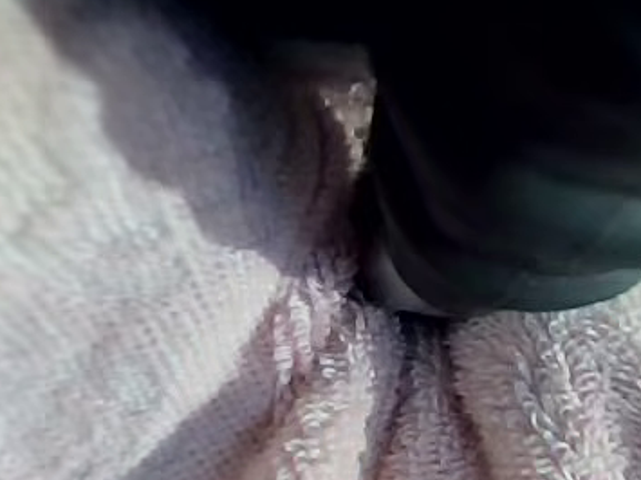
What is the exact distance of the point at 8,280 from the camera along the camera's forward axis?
8.5cm

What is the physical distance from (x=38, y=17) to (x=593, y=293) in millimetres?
80

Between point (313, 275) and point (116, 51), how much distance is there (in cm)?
4.2

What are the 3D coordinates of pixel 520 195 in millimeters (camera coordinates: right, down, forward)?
(23, -5, 62)

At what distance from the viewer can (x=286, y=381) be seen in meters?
0.078

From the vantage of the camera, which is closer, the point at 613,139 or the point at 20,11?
the point at 613,139

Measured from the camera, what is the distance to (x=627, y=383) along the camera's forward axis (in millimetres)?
75

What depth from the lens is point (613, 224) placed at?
6.2 cm

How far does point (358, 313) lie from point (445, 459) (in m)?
0.025

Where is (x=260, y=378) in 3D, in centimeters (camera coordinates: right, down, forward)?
(-0.8, 2.0, 7.8)

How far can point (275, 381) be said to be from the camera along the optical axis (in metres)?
0.078

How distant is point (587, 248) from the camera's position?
0.066m

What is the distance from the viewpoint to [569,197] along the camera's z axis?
6.0 cm

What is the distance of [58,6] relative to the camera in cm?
8.2

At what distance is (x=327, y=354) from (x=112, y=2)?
2.29 inches

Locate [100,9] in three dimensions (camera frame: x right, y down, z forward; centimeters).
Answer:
(-3.0, -3.1, 8.6)

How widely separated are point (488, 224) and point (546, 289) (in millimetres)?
11

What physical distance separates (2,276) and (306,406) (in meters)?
0.047

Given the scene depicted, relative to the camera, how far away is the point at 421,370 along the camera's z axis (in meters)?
0.082
